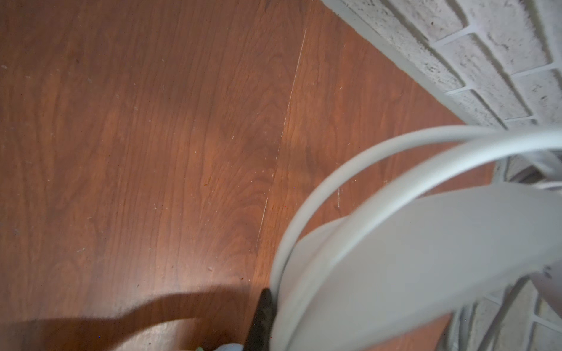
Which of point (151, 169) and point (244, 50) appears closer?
point (151, 169)

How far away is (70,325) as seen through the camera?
0.148 metres

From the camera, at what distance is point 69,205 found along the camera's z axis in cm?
14.4

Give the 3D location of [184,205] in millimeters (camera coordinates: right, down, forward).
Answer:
(-88, 26, 181)

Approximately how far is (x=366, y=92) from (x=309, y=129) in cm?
10.6

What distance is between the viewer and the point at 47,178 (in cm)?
13.8

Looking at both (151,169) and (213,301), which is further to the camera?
(213,301)

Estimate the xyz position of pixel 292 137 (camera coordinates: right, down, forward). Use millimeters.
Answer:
(13, -40, 229)

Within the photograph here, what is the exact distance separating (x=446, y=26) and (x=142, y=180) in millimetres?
399

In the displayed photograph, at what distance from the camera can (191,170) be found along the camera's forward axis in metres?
0.181

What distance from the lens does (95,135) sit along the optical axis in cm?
14.8

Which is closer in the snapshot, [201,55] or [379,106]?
[201,55]

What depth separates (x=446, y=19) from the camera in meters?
0.266

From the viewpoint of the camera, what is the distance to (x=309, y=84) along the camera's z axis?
0.770 feet

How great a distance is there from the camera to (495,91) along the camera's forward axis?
0.373m

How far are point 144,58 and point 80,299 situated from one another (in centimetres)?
18.4

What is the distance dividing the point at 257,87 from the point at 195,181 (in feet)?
0.348

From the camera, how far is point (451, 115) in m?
0.386

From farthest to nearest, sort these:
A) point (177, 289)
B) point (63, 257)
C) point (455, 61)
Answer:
point (455, 61), point (177, 289), point (63, 257)

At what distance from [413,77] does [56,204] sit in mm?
455

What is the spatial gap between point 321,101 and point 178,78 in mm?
154

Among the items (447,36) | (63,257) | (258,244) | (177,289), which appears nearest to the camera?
(63,257)

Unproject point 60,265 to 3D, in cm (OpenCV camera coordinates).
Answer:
(-16.4, 6.3, 14.3)
